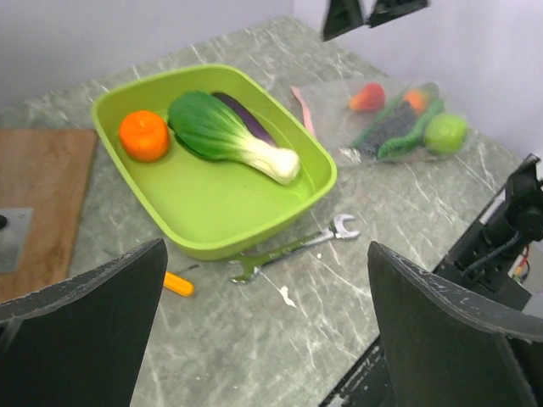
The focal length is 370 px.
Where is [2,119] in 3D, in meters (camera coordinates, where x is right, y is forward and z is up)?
(-0.463, 0.639, 0.146)

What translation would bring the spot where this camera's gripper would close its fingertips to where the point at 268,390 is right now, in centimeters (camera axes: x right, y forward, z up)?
(-0.1, 27.5, -20.0)

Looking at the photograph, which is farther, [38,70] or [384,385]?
[38,70]

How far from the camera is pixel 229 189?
598mm

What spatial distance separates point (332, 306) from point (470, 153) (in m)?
0.475

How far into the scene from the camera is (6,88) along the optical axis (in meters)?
0.642

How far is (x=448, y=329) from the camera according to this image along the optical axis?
75mm

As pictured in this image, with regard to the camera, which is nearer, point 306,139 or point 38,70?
point 306,139

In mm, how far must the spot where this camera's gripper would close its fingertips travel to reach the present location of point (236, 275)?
373

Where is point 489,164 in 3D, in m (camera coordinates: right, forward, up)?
(0.442, 0.727, 0.080)

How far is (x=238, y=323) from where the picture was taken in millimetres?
469

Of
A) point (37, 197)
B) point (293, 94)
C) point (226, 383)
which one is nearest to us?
point (226, 383)

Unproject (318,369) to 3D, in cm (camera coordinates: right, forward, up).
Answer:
(5.8, 44.5, -20.4)

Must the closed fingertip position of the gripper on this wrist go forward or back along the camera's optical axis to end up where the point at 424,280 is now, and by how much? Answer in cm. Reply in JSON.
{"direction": "back", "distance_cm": 5.1}

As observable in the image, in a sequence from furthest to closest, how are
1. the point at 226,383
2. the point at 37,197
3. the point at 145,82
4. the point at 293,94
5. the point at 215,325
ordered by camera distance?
the point at 293,94 > the point at 145,82 > the point at 37,197 > the point at 215,325 > the point at 226,383

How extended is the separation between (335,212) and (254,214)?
135mm

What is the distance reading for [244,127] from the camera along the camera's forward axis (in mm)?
620

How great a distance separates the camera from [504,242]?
21.82 inches

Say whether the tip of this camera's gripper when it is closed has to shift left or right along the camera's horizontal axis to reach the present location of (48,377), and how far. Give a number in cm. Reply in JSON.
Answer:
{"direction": "left", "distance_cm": 4.4}

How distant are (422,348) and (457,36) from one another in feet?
2.711

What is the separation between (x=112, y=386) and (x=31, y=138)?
0.629 metres

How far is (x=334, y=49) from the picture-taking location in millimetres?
927

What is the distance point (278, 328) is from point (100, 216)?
12.00 inches

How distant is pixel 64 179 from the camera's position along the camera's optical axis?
0.561 metres

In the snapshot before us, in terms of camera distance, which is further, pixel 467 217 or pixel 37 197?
pixel 467 217

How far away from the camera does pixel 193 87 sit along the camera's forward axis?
67.4 centimetres

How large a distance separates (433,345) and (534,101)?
810mm
